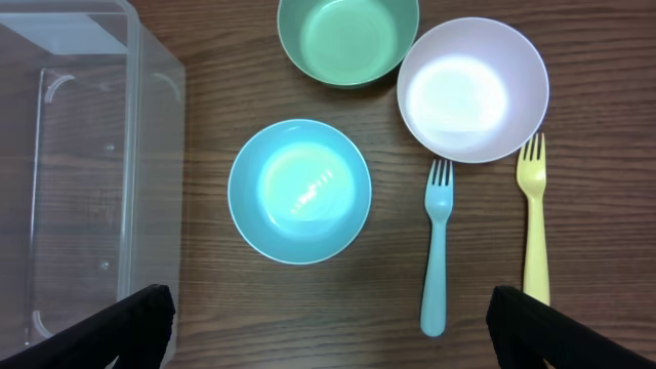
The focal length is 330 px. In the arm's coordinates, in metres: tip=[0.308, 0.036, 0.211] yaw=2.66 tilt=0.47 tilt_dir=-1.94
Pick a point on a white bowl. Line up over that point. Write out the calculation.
White bowl: pixel (473, 88)
Going straight down, the gripper lands at: (338, 232)
Offset right in the image ≈ 0.125 m
Offset up in the image ≈ 0.133 m
Image right, in the arm's axes = (cos(yaw), sin(yaw)) = (cos(2.66), sin(2.66)) = (-0.886, 0.463)
Image up, in the arm's axes = (-sin(yaw), cos(yaw)) = (-0.463, -0.886)
Move = offset right × image right + offset up × image up = 0.125 × (-0.886, 0.463) + 0.133 × (-0.463, -0.886) = (-0.172, -0.060) m
Target = tip + move = (0.308, 0.036) + (-0.172, -0.060) = (0.136, -0.024) m
Length of the move = √((-0.172)² + (-0.060)²) = 0.182 m
Lined up before the move (within 0.02 m)? 0.182 ≥ 0.02, so no
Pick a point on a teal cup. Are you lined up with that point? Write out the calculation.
Teal cup: pixel (346, 37)
Going straight down, the gripper lands at: (338, 232)
Offset right in the image ≈ 0.006 m
Offset up in the image ≈ 0.186 m
Image right, in the arm's axes = (cos(yaw), sin(yaw)) = (cos(2.66), sin(2.66)) = (-0.886, 0.463)
Image up, in the arm's axes = (-sin(yaw), cos(yaw)) = (-0.463, -0.886)
Move = offset right × image right + offset up × image up = 0.006 × (-0.886, 0.463) + 0.186 × (-0.463, -0.886) = (-0.091, -0.162) m
Target = tip + move = (0.308, 0.036) + (-0.091, -0.162) = (0.217, -0.126) m
Length of the move = √((-0.091)² + (-0.162)²) = 0.186 m
Lined up (within 0.02 m)? 0.186 ≥ 0.02, so no
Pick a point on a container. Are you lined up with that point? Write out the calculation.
Container: pixel (92, 76)
Going straight down, the gripper lands at: (338, 232)
Offset right in the image ≈ -0.260 m
Offset up in the image ≈ 0.155 m
Image right, in the arm's axes = (cos(yaw), sin(yaw)) = (cos(2.66), sin(2.66)) = (-0.886, 0.463)
Image up, in the arm's axes = (-sin(yaw), cos(yaw)) = (-0.463, -0.886)
Move = offset right × image right + offset up × image up = -0.260 × (-0.886, 0.463) + 0.155 × (-0.463, -0.886) = (0.159, -0.258) m
Target = tip + move = (0.308, 0.036) + (0.159, -0.258) = (0.467, -0.222) m
Length of the move = √(0.159² + (-0.258)²) = 0.303 m
Lined up (within 0.02 m)? 0.303 ≥ 0.02, so no
